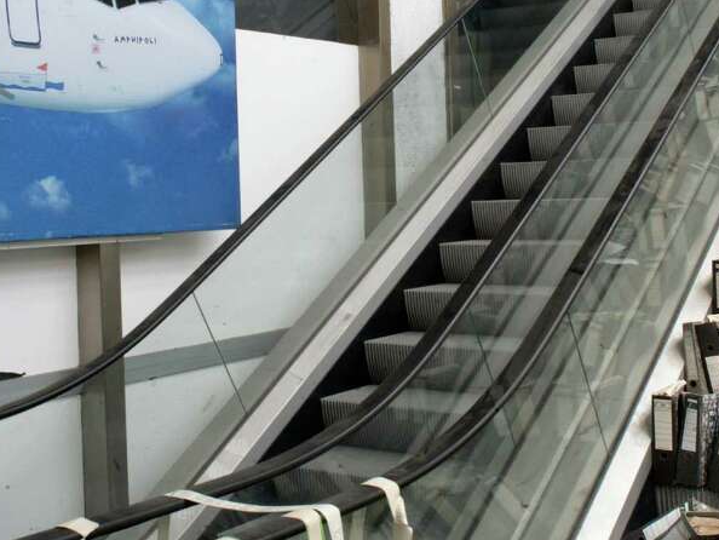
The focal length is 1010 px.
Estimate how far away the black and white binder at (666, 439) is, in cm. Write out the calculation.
Edges: (668, 386), (660, 482)
Physical size: about 30.3 cm
Size in pixels = sqrt((668 - 660)^2 + (482 - 386)^2) = 96 px
Depth = focal length * physical size / size in pixels = 1010 * 30.3 / 96 = 318.8 cm
